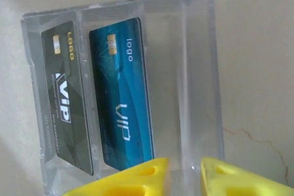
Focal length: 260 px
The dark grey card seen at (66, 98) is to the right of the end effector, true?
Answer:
no
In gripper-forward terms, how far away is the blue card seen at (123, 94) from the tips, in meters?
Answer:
About 0.050 m.
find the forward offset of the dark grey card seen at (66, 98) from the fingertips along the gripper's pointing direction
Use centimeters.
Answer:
Roughly 6.1 cm.
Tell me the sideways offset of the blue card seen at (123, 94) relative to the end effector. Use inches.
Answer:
Close to 1.3 in left.
